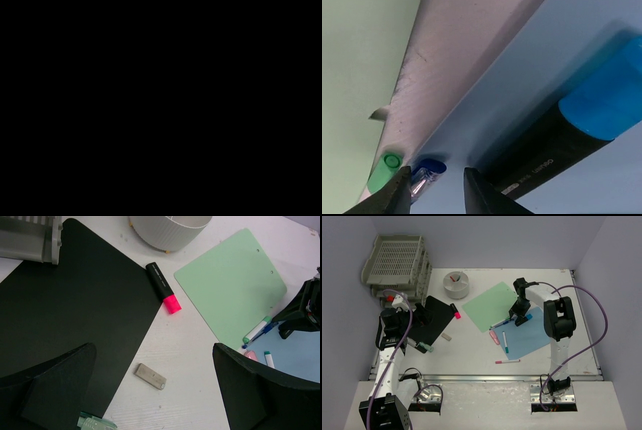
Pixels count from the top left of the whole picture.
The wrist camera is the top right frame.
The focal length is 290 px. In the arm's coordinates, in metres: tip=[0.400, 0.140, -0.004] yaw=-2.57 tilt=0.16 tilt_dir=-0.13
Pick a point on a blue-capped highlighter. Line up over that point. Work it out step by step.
Blue-capped highlighter: pixel (582, 125)
Spot straight below the gripper: (437, 174)
Gap right in the image ≈ 0.054 m
Gap up in the image ≈ 0.051 m
Image right, in the arm's axes = (cos(yaw), sin(yaw)) = (cos(-2.57), sin(-2.57)) = (-0.841, -0.541)
Image up, in the arm's axes = (-sin(yaw), cos(yaw)) = (0.541, -0.841)
Move = gap right · image right + gap up · image up = 0.054 · (-0.841, -0.541) + 0.051 · (0.541, -0.841) = (-0.018, -0.072) m
Target = tip + move = (0.400, 0.140) + (-0.018, -0.072) = (0.382, 0.068) m
Distance to move = √((-0.018)² + (-0.072)²) = 0.074 m
Lined up before moving (within 0.02 m)? 0.074 ≥ 0.02, so no
